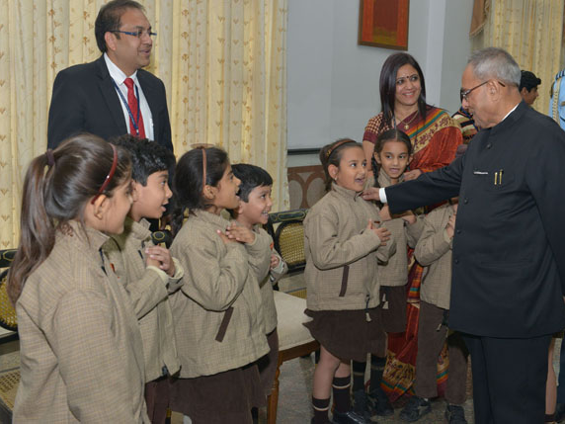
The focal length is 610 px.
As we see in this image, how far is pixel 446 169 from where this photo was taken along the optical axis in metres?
2.56

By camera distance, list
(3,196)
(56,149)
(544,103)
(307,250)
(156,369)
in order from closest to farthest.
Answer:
(56,149) < (156,369) < (307,250) < (3,196) < (544,103)

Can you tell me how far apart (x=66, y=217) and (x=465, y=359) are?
208cm

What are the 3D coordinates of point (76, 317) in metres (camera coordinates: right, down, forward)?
(-0.44, 0.22, 1.31)

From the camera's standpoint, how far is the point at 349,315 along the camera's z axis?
2572 mm

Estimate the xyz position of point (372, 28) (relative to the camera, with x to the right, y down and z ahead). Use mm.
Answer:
(827, -1681, 5615)

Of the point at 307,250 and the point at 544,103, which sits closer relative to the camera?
the point at 307,250

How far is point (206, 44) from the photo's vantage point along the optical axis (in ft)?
14.5

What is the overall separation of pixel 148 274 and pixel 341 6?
4.17 m

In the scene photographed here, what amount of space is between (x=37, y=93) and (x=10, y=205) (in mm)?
672

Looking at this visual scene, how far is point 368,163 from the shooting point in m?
2.91

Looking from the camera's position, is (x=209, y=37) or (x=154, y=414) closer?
(x=154, y=414)

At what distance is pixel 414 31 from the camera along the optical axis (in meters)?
6.18

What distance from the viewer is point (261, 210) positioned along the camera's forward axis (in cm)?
230

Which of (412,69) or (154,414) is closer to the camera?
(154,414)

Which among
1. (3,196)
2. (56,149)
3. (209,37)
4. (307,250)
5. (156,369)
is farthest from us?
(209,37)

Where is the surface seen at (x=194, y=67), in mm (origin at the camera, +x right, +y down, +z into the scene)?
(-626, -1021, 4357)

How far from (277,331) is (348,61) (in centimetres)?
347

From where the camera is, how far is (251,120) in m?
4.76

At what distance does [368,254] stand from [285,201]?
2.47m

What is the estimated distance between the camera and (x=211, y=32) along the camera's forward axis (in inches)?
175

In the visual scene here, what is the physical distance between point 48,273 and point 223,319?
815mm

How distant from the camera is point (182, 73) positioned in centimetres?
430
